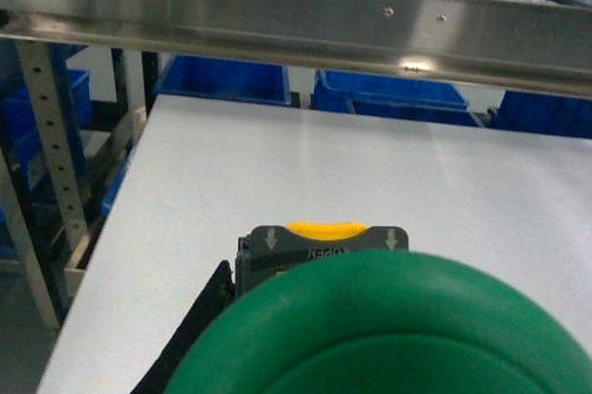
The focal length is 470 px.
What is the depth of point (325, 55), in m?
0.532
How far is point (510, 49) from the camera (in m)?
0.529
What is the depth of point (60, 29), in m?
0.529
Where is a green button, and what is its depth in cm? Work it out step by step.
Location: (397, 355)
Opposite edges: (192, 345), (580, 345)
Size in pixels = 580 − 192 = 388 px
Physical size ≈ 5.6 cm
Distance from the camera = focal length × physical size / size in pixels = 470 × 5.6 / 388 = 6.8 cm
